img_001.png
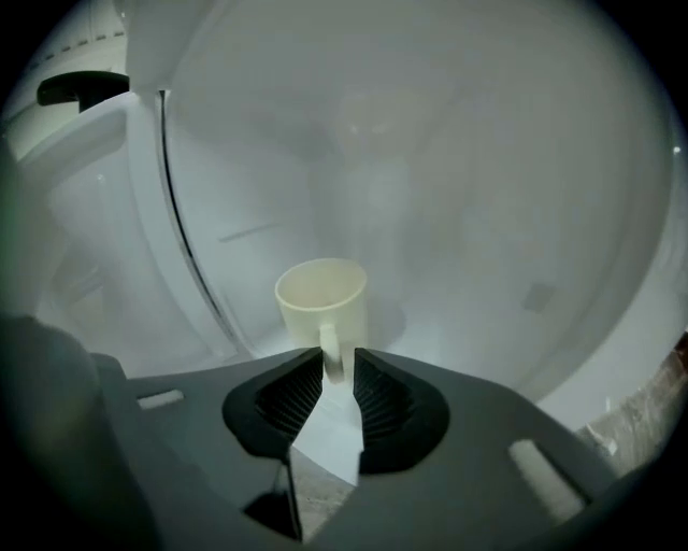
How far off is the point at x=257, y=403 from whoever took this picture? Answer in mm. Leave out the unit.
44
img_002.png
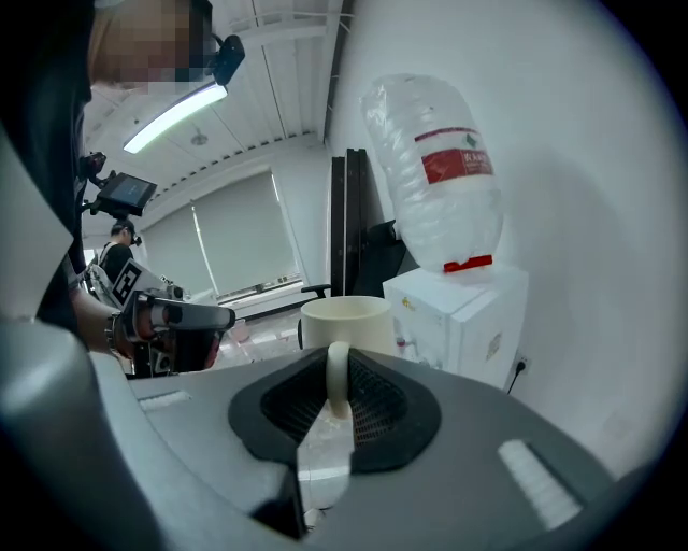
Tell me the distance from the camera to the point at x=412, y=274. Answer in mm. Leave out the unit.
425
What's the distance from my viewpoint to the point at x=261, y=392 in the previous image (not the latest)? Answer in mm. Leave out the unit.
50
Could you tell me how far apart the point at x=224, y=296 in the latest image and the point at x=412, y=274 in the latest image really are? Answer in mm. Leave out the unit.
3443
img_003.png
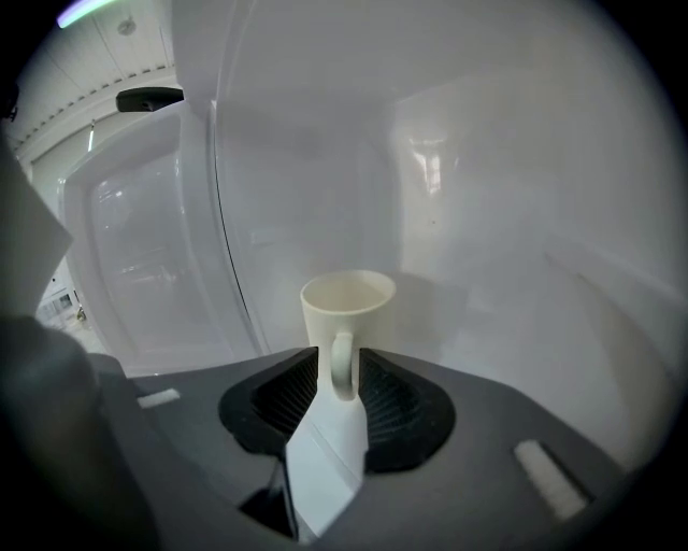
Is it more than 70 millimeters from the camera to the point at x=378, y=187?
yes
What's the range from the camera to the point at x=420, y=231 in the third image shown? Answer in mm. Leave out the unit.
146
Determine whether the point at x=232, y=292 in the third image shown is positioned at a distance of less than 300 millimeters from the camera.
yes
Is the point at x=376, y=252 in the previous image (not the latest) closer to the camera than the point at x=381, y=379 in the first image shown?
no
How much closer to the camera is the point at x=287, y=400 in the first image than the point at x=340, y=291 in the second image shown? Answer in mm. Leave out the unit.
1429
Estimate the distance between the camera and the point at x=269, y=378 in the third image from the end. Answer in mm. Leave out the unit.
59
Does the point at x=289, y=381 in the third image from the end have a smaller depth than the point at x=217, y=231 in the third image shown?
yes
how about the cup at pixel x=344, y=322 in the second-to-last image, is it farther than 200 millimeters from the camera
no
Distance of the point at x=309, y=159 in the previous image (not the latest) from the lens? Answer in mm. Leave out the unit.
2323
